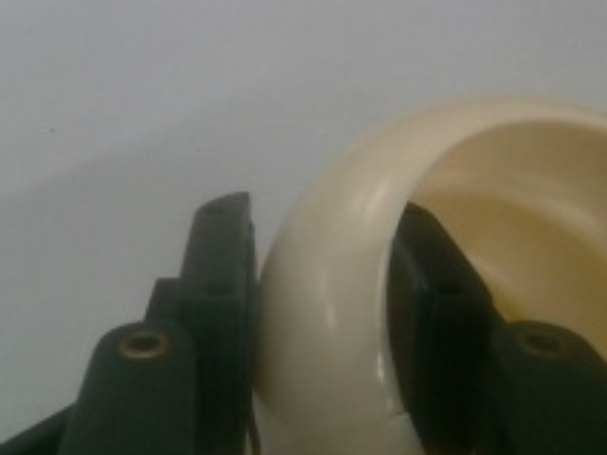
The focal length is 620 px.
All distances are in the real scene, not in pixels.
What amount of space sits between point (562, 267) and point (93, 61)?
0.15m

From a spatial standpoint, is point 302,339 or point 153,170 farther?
point 153,170

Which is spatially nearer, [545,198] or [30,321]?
[545,198]

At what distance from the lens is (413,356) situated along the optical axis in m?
0.08

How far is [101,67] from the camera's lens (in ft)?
0.66

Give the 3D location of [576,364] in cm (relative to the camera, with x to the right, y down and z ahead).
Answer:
(2.9, 1.5, 7.0)

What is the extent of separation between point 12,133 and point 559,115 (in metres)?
0.15

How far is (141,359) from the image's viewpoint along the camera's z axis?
6.8cm

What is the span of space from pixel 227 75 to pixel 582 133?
140 millimetres

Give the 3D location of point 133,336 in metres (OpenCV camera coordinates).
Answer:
(-0.020, 0.013, 0.071)

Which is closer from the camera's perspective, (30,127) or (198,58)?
(30,127)

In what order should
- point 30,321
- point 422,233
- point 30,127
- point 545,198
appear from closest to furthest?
point 422,233 → point 545,198 → point 30,321 → point 30,127

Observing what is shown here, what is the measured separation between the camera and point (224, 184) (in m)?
0.20

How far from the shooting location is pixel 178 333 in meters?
0.07

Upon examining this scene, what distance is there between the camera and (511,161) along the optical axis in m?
0.11

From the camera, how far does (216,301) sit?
0.07m

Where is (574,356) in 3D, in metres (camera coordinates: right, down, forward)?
(0.029, 0.014, 0.071)

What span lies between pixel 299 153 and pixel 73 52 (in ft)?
0.27

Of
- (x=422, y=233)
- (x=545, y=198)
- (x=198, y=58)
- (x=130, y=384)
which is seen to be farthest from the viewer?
(x=198, y=58)

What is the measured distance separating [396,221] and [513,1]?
0.23m

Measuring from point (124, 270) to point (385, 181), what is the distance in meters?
0.11

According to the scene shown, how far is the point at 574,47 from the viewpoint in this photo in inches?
10.95

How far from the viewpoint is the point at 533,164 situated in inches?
4.32
